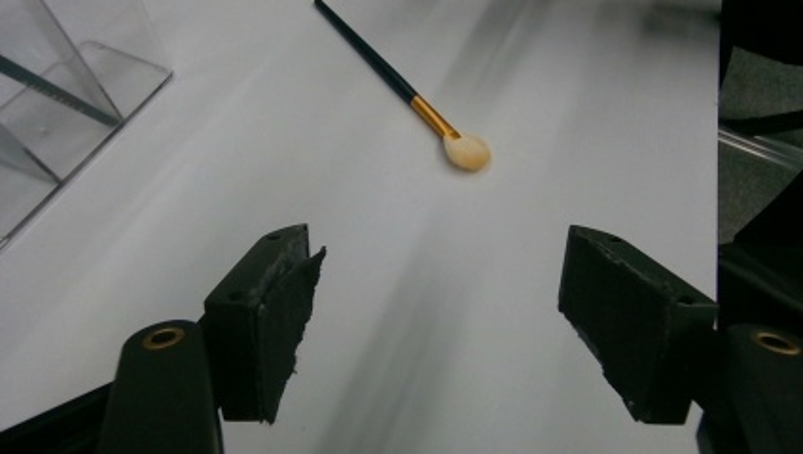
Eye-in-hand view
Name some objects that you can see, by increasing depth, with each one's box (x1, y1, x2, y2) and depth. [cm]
- clear acrylic holder: [0, 0, 172, 248]; 17.1 cm
- makeup brush: [314, 0, 491, 172]; 21.3 cm

